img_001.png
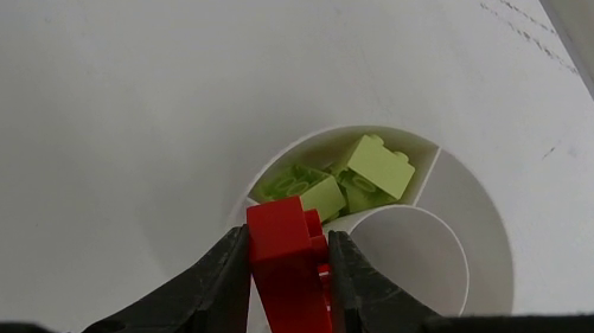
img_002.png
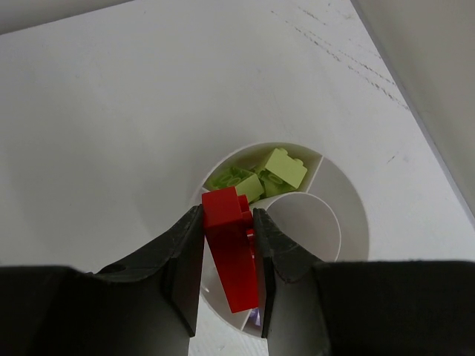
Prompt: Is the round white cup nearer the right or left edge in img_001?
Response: Right

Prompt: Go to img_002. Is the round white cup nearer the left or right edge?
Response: Right

